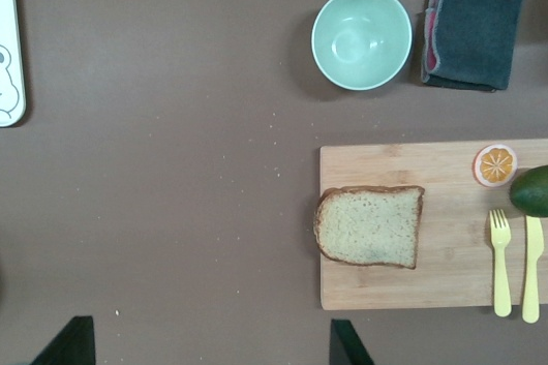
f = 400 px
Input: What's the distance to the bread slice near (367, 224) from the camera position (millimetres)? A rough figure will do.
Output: Approximately 539 mm
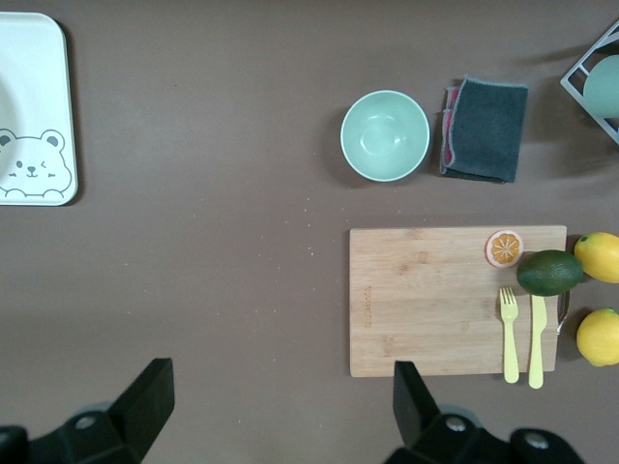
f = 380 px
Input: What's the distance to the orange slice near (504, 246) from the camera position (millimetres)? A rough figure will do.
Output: Approximately 560 mm
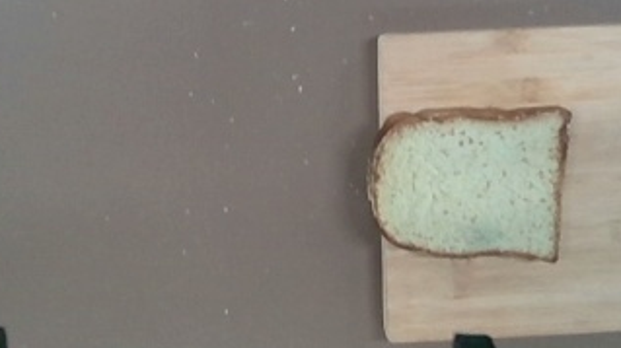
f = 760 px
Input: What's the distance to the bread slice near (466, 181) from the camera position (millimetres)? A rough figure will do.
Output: Approximately 542 mm
